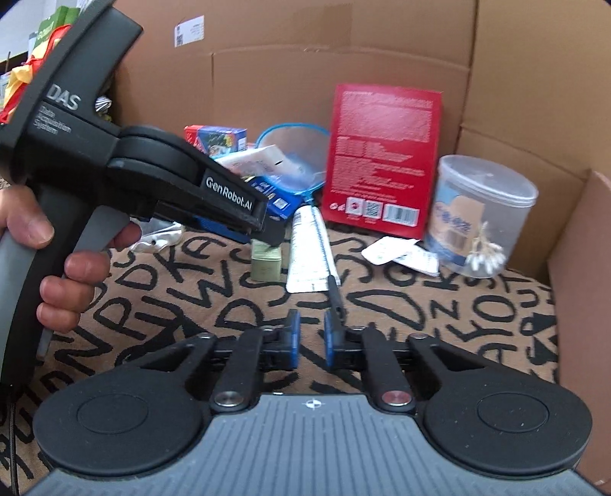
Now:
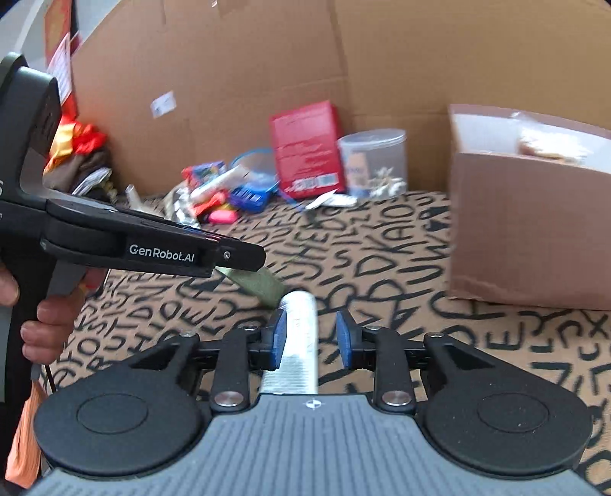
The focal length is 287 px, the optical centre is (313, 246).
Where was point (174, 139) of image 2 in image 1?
[191, 80]
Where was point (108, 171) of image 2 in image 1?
[107, 101]
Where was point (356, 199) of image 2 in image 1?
[437, 262]
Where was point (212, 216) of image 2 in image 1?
hidden
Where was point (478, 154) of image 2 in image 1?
out of view
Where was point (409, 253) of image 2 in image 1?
hidden
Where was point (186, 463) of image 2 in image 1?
on the gripper
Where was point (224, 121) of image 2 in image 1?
[264, 72]
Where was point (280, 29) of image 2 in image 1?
out of view
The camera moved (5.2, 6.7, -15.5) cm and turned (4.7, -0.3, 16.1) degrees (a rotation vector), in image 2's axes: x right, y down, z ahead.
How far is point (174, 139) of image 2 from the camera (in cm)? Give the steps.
In image 1: (191, 80)
Lens distortion: too large to triangulate
Estimated depth: about 54.5 cm
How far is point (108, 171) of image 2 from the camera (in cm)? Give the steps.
In image 1: (107, 101)
Lens distortion: too large to triangulate
Estimated depth: about 66.0 cm
